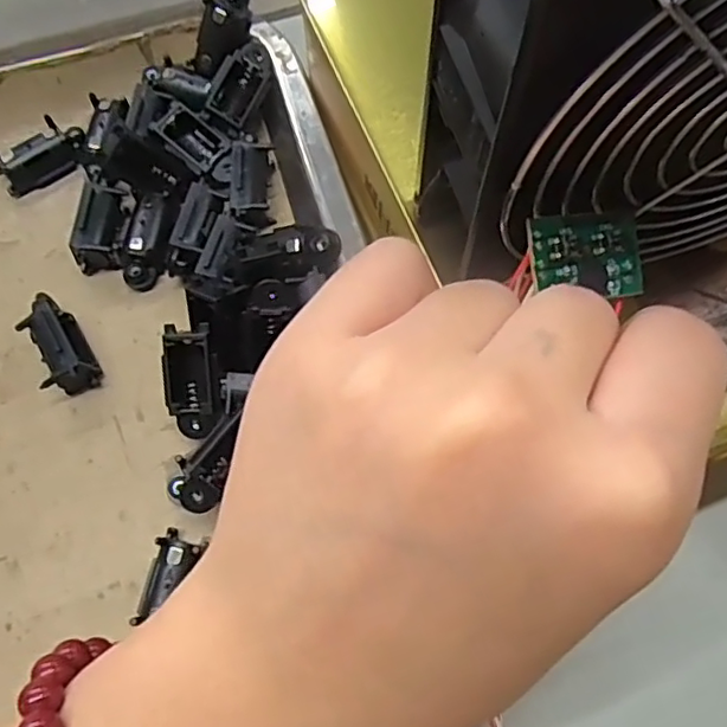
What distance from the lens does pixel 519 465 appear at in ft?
0.31

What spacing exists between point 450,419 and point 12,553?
183mm

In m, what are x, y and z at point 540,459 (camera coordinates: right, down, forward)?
(0.024, 0.013, 0.093)

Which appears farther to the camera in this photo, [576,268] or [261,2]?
[261,2]

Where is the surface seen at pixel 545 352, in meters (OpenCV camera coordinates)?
(0.029, -0.002, 0.108)

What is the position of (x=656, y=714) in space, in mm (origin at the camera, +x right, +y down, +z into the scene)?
(87, 105, 204)

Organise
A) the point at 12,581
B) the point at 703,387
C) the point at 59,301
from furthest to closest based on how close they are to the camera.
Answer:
the point at 59,301 → the point at 12,581 → the point at 703,387

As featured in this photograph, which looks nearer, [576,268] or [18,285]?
[576,268]

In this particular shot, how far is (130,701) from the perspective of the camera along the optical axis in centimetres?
12.4

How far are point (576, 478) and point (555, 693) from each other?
0.467 feet

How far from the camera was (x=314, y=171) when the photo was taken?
0.807 feet

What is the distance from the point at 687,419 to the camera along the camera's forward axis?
10.6 cm

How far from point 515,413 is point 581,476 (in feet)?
0.04

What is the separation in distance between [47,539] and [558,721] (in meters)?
0.17

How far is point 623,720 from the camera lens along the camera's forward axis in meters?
0.20

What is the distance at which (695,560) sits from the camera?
22.0cm

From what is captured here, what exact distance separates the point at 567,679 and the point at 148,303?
0.612ft

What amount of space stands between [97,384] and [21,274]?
0.179ft

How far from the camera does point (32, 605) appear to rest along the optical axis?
0.21 m

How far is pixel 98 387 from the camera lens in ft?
0.78

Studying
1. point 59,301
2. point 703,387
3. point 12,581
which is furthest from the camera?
point 59,301

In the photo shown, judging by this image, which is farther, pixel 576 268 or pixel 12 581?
pixel 12 581

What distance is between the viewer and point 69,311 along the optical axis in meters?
0.24
